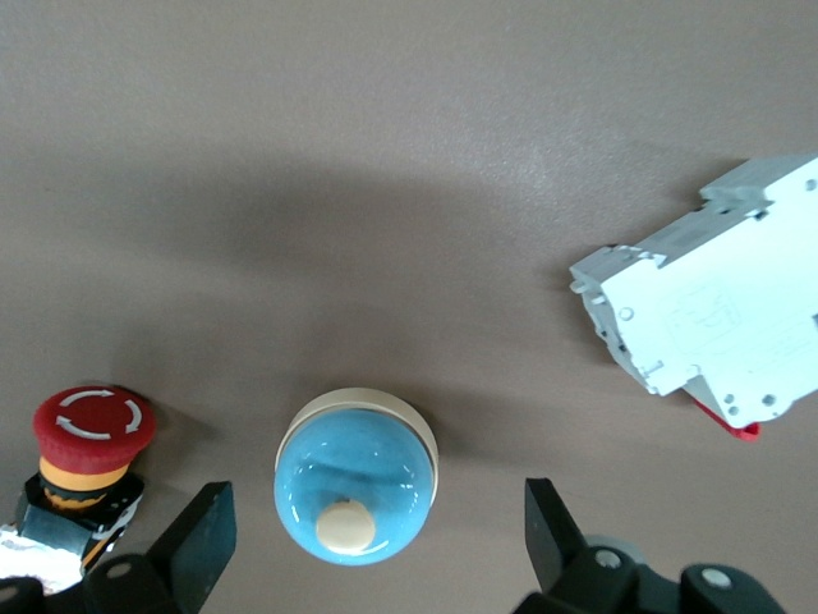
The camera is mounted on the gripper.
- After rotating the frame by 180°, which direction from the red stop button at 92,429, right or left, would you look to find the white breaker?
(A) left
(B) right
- (A)
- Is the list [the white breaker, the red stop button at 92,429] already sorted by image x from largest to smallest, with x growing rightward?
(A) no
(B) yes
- (B)
